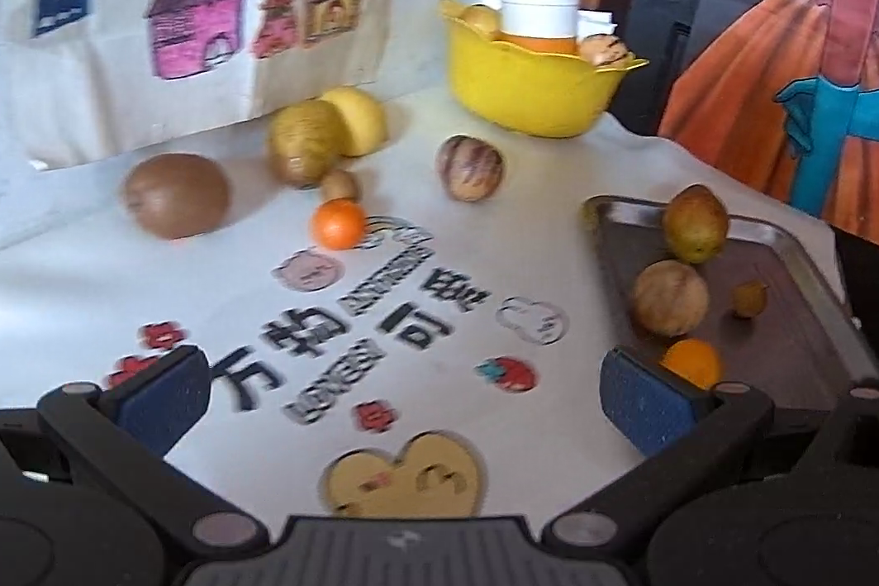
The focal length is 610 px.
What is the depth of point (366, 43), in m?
0.538
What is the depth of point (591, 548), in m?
0.055
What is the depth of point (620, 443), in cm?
26.4
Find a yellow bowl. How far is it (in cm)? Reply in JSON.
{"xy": [539, 93], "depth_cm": 55.2}
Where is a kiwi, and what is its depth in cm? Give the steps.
Position in the image: (176, 194)
Endpoints: (175, 154), (175, 239)
Size in the image = 239 - 154 = 85 px
Physical size ≈ 4.8 cm
Distance from the camera = focal length × physical size / size in the image = 610 × 4.8 / 85 = 34.4 cm
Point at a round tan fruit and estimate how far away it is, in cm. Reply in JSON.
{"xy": [672, 299], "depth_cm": 33.2}
